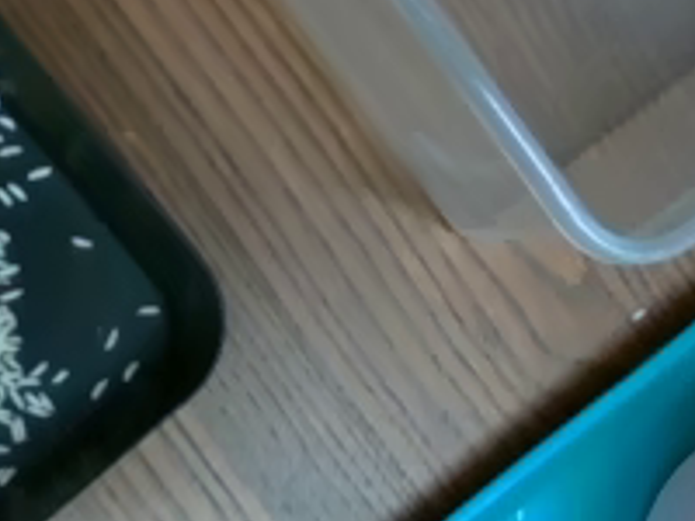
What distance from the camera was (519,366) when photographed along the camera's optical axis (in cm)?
34.8

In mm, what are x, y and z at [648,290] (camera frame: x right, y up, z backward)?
(89, -10, -360)

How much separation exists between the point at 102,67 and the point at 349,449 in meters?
0.131

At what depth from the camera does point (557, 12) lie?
0.355m

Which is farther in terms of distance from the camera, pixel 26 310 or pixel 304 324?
pixel 304 324

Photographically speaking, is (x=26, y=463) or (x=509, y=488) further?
(x=509, y=488)

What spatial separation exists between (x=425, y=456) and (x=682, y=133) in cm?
11.5

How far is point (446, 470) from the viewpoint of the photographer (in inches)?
13.43

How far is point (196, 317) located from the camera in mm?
316

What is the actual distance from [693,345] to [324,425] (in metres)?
0.110

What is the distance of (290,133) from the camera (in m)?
0.333

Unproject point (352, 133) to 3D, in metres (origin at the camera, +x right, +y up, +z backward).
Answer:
(0.000, 0.036, -0.338)

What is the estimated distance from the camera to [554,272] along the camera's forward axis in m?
0.352

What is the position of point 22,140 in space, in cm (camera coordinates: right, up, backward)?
(-9.1, 3.4, -31.0)

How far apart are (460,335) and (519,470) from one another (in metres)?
0.043

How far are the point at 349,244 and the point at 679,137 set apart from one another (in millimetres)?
94

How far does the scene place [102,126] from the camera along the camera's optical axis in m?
0.319

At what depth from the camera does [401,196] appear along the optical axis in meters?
0.341

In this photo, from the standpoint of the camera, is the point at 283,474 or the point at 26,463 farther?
the point at 283,474

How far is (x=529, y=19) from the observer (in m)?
0.353

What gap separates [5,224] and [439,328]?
130 mm
